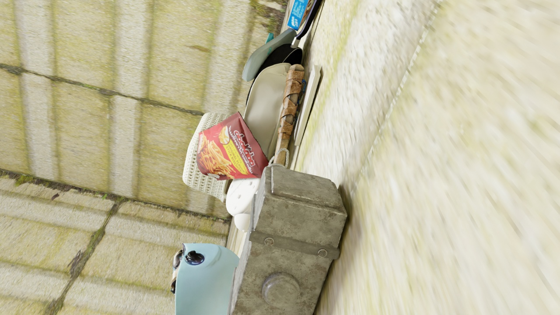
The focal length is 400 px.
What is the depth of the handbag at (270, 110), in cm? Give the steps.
Edges: (299, 64), (267, 158)
Actual size ~ 21.3 cm
Size in the image = sqrt((299 - 267)**2 + (158 - 64)**2) = 99 px
Depth = focal length * actual size / size in the image = 400 * 21.3 / 99 = 86.1 cm
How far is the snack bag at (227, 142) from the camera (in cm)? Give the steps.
Edges: (196, 159), (267, 159)
Actual size ~ 14.7 cm
Size in the image = 267 - 196 = 71 px
Depth = focal length * actual size / size in the image = 400 * 14.7 / 71 = 82.8 cm
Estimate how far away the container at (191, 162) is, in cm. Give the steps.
Edges: (216, 112), (203, 192)
Actual size ~ 21.2 cm
Size in the image = sqrt((216 - 203)**2 + (192 - 112)**2) = 81 px
Depth = focal length * actual size / size in the image = 400 * 21.2 / 81 = 104.7 cm
